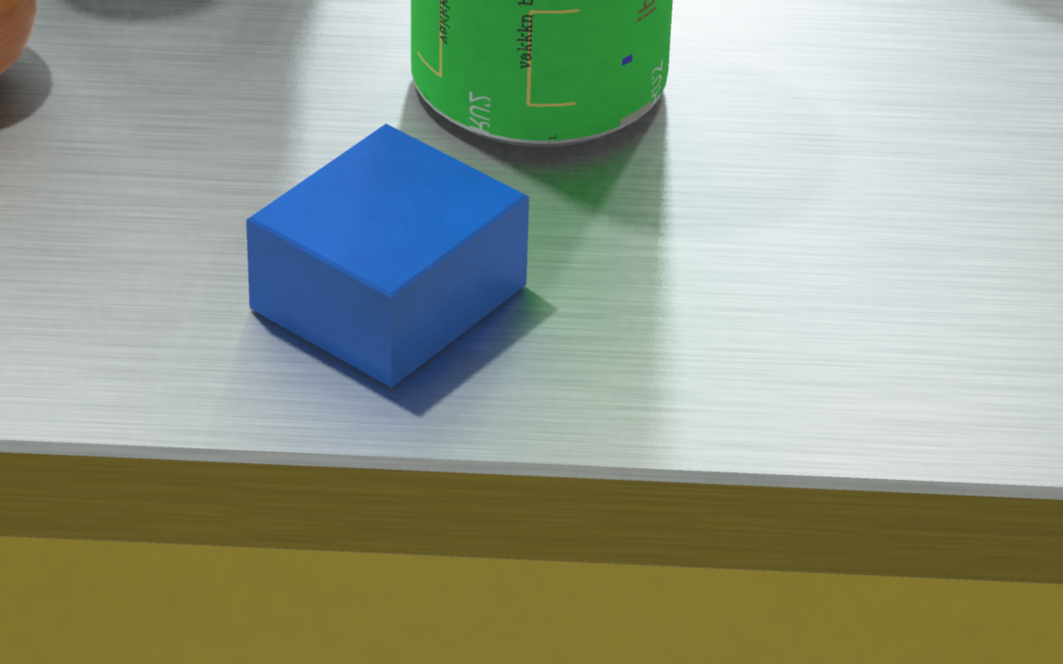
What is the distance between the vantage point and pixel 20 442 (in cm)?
74.9

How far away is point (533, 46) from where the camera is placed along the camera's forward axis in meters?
0.813

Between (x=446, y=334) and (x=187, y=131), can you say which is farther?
(x=187, y=131)

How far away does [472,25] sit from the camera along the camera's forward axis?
2.673ft

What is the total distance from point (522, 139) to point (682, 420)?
106 millimetres

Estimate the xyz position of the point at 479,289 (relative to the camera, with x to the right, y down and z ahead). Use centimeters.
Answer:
(-1.2, -1.0, 77.7)

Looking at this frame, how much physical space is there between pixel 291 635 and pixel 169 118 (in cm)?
105.5

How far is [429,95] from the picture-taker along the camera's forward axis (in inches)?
33.11

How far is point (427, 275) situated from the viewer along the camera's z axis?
756 mm

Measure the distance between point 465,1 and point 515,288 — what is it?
0.074 meters

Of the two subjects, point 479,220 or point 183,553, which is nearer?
point 479,220

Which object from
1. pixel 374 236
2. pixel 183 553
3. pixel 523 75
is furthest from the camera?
pixel 183 553

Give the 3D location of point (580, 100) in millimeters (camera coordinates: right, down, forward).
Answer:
(12, -57, 825)

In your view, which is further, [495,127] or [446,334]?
[495,127]

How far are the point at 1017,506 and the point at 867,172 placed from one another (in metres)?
0.119

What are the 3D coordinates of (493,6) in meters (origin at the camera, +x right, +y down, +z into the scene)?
(-0.009, -0.079, 0.808)

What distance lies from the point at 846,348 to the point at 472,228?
93 mm

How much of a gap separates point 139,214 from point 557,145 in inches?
4.18

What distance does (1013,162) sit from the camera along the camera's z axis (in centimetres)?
83.8

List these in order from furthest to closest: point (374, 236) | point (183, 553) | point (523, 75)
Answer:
point (183, 553) → point (523, 75) → point (374, 236)

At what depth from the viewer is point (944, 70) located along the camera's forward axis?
86.8 centimetres

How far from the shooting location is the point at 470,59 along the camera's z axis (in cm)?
82.2

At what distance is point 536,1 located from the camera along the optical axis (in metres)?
0.805
